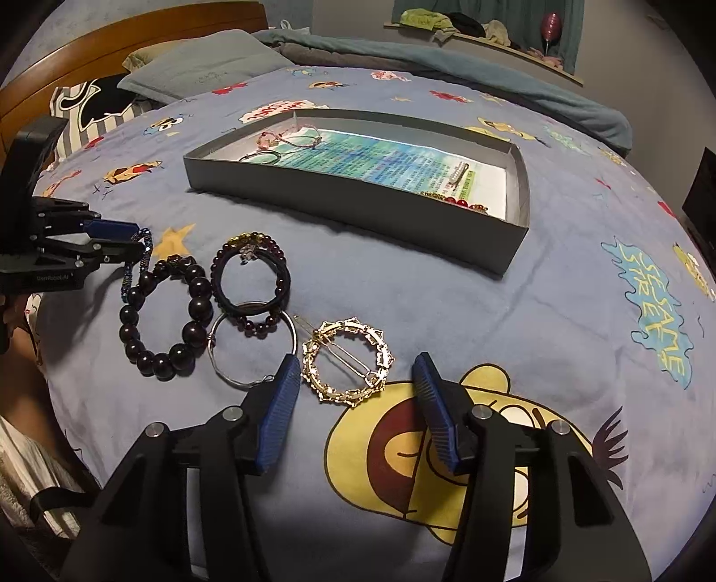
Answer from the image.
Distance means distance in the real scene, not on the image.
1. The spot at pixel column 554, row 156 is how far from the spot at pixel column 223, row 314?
roughly 20.9 inches
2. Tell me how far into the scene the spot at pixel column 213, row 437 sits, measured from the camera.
roughly 2.5 inches
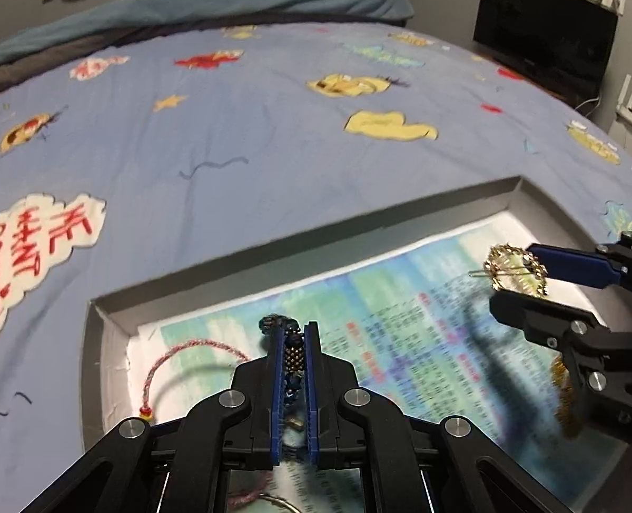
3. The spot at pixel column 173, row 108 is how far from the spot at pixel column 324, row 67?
roughly 10.1 inches
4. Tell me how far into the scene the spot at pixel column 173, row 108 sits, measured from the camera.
roughly 13.2 inches
